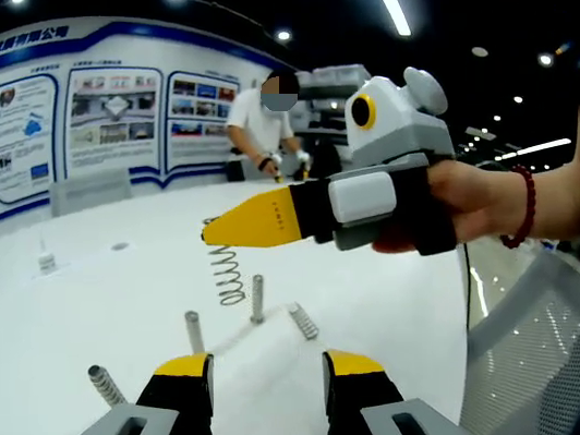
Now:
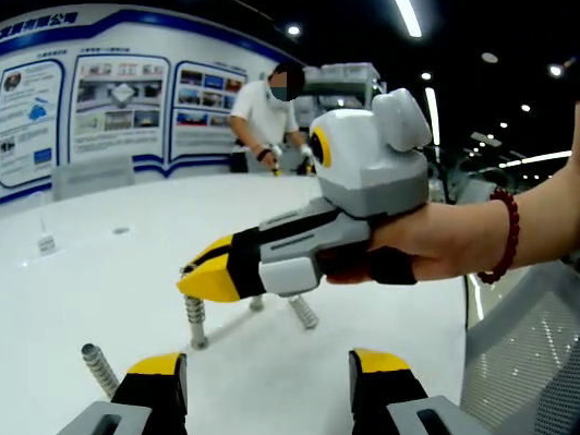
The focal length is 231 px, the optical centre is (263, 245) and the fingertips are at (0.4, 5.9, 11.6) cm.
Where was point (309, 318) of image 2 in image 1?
[310, 329]
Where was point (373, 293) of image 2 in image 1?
[375, 297]
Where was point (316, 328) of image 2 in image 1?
[317, 338]
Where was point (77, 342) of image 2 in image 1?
[83, 364]
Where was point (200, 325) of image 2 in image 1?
[199, 341]
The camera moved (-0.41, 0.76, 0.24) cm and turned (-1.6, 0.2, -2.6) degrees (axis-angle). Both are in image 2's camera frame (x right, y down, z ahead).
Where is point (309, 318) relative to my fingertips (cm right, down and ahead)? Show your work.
In image 1: (310, 329)
Lens distortion: small
Without the rotation = (310, 329) rotated by (1.6, -0.2, 2.6) degrees = (305, 324)
Shift in y = 324 - 318 = 6 px, too small to triangulate
Depth ≈ 23.4 cm
Right of the camera ≈ 4.9 cm
Down from the camera ≈ 7.8 cm
Offset = (right, down, depth) - fingertips = (4.9, 7.8, 23.4) - (0.4, 5.9, 11.6) = (4.5, 1.9, 11.8) cm
Between the fingers? no
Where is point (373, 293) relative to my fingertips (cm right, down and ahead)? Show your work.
In image 1: (375, 297)
Lens distortion: too large to triangulate
Depth ≈ 29.2 cm
Right of the camera ≈ 15.4 cm
Down from the camera ≈ 6.7 cm
Offset = (right, down, depth) - fingertips = (15.4, 6.7, 29.2) - (0.4, 5.9, 11.6) = (15.0, 0.8, 17.6) cm
Between the fingers? no
